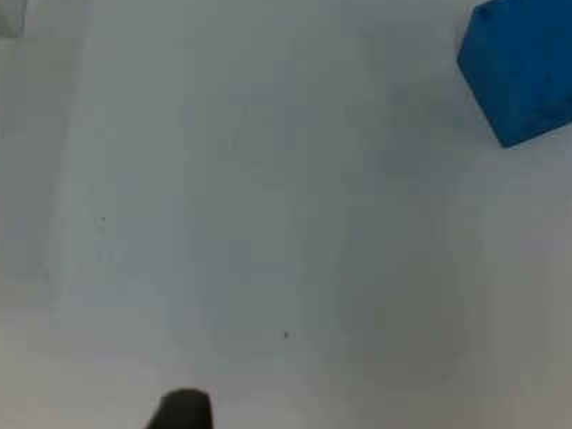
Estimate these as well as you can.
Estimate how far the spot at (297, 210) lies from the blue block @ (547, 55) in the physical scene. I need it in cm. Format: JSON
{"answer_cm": 12.4}
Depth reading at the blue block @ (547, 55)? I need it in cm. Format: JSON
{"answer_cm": 35.1}
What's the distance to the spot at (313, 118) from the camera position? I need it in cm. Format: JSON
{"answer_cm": 40.3}
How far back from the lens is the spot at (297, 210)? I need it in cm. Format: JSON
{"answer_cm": 39.0}
